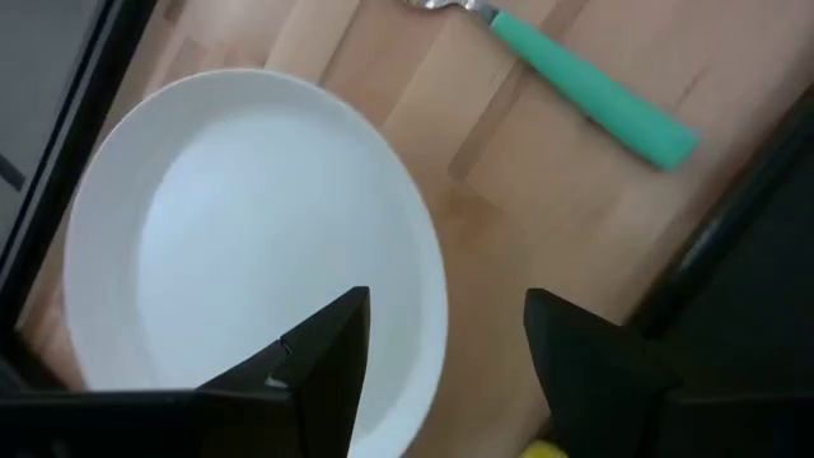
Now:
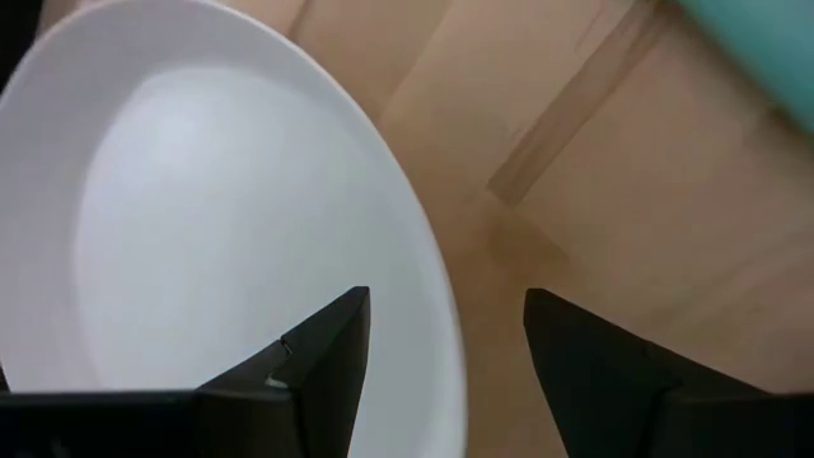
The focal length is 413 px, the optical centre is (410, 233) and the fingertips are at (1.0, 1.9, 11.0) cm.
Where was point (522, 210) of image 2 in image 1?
[469, 183]
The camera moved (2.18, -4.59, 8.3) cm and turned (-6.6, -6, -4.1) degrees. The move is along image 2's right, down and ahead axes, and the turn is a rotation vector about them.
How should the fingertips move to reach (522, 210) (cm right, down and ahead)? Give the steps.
Same point in image 1: (469, 183)
Lens distortion: small
Corrected for the turn = (469, 183) rotated by (6.6, 6, 4.1) degrees = (521, 138)
Shift in y = 138 - 210 = -72 px
Pixels from centre = 138 - 233 = -95 px
Depth = (focal length * move down - pixels from centre * move ahead) / shift = (413 * (-4.59) - (-95) * 8.3) / (-72) = (-1895.67 - (-788.5)) / (-72) = -1107.17 / (-72) = 15.4 cm
Right of the camera = (x - centre x) * depth / focal length = (522 - 410) * 15.4 / 413 = 4.2 cm
Down from the camera = (y - centre y) * depth / focal length = (210 - 233) * 15.4 / 413 = -0.9 cm
Offset = (right, down, depth) - fingertips = (4.2, -0.9, 15.4) - (1.0, 1.9, 11.0) = (3.2, -2.8, 4.4) cm
Between the fingers? no
